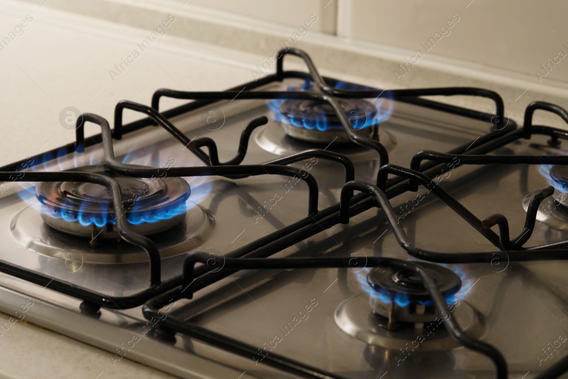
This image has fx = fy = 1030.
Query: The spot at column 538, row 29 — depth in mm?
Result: 904
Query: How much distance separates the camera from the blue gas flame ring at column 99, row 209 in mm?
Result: 669
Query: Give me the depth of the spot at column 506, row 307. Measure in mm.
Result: 629
